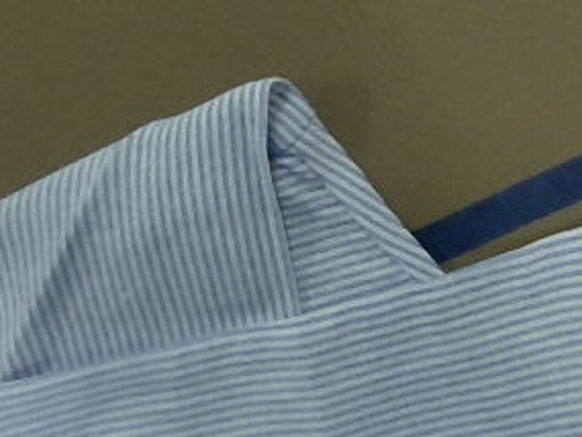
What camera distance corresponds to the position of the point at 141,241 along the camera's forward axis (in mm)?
221

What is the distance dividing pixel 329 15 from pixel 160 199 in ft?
0.186

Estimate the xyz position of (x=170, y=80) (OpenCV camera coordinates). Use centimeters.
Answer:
(-2.8, -3.2, 22.3)

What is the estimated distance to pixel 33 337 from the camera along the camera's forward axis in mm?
231

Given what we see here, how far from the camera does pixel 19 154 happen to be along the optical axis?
0.766ft

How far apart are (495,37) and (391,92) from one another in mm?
26

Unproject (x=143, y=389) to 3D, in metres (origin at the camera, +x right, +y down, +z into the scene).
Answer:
(-0.035, 0.040, 0.230)

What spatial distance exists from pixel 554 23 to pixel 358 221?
0.205 feet

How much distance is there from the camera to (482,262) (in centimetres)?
21.5

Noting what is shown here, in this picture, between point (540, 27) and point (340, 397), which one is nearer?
point (540, 27)

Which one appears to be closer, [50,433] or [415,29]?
[415,29]

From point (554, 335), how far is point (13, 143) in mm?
136

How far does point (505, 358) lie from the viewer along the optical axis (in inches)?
8.57

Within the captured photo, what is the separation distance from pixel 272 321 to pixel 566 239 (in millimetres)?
70

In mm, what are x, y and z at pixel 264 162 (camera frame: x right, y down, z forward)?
(-6, -13, 212)

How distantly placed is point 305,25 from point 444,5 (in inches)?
1.25

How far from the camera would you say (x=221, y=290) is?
0.731 feet

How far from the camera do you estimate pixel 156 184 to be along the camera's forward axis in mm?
216

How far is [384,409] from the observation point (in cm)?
22.5

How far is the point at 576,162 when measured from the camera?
0.209 metres
